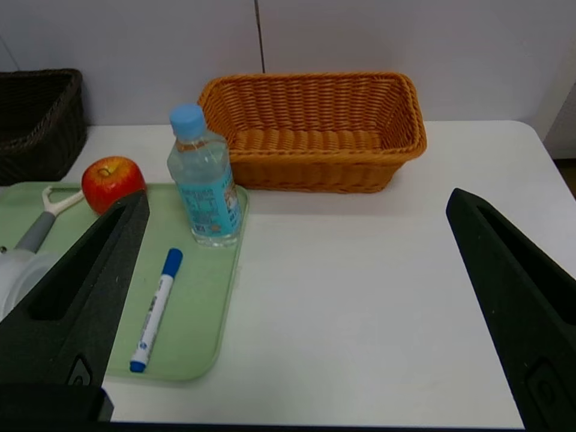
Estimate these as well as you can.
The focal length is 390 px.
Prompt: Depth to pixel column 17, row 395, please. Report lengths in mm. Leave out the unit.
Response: 58

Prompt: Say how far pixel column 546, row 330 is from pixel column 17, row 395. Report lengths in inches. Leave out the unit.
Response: 4

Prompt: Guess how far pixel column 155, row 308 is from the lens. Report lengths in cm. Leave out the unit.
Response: 39

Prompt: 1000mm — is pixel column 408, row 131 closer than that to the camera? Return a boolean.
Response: true

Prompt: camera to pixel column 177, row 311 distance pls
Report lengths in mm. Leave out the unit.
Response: 406

